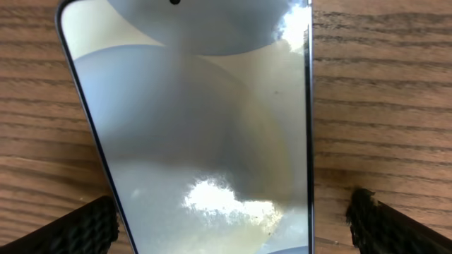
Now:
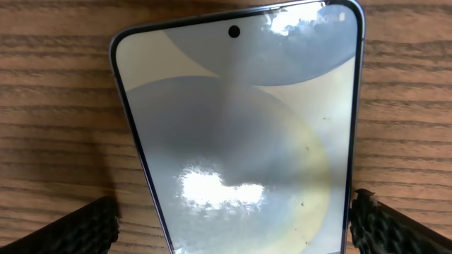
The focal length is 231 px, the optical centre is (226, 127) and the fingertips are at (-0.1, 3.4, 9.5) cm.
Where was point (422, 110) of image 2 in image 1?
[392, 90]
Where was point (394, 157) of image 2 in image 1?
[365, 143]
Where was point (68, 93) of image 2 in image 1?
[25, 65]
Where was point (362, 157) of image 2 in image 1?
[329, 142]
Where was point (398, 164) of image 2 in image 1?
[371, 152]
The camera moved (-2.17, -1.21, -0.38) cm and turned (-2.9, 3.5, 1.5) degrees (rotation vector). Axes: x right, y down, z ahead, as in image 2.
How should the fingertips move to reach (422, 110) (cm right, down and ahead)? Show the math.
In image 1: (392, 90)
Lens distortion: small
With the camera's turn undone = (392, 90) rotated by (2.9, -3.5, -1.5) degrees = (372, 76)
Parallax in x = 372 - 422 = -50 px
Pixels from centre = 372 - 226 = 146 px
Depth = (focal length * move right - pixels from centre * move ahead) / parallax = (231 * (-2.17) - 146 * (-0.38)) / (-50) = (-501.27 - (-55.48)) / (-50) = -445.79 / (-50) = 8.9 cm
Right of the camera = (x - centre x) * depth / focal length = (422 - 226) * 8.9 / 231 = 7.6 cm
Down from the camera = (y - centre y) * depth / focal length = (110 - 127) * 8.9 / 231 = -0.7 cm
From the fingertips = (right, down, depth) - fingertips = (7.6, -0.7, 8.9) - (-0.1, 3.4, 9.5) = (7.7, -4.1, -0.6) cm
Between the fingers? no
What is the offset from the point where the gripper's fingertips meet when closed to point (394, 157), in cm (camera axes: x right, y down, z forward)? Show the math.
In image 1: (365, 143)
Lens distortion: small
With the camera's turn undone = (365, 143) rotated by (2.9, -3.5, -1.5) degrees = (346, 128)
Parallax in x = 346 - 394 = -48 px
Pixels from centre = 346 - 226 = 120 px
Depth = (focal length * move right - pixels from centre * move ahead) / parallax = (231 * (-2.17) - 120 * (-0.38)) / (-48) = (-501.27 - (-45.6)) / (-48) = -455.67 / (-48) = 9.5 cm
Right of the camera = (x - centre x) * depth / focal length = (394 - 226) * 9.5 / 231 = 6.9 cm
Down from the camera = (y - centre y) * depth / focal length = (157 - 127) * 9.5 / 231 = 1.2 cm
From the fingertips = (right, down, depth) - fingertips = (6.9, 1.2, 9.5) - (-0.1, 3.4, 9.5) = (7.0, -2.2, 0.0) cm
Between the fingers? no
